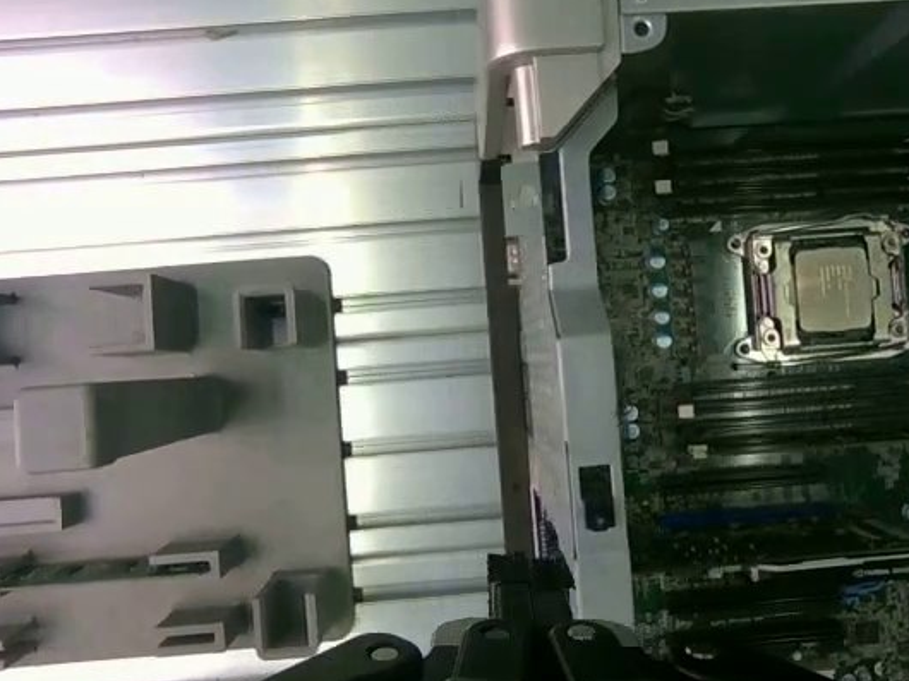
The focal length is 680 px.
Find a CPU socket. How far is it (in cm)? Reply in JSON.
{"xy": [827, 278], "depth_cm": 35.5}
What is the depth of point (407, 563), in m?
0.371
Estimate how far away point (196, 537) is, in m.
0.361
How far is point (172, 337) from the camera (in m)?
0.344
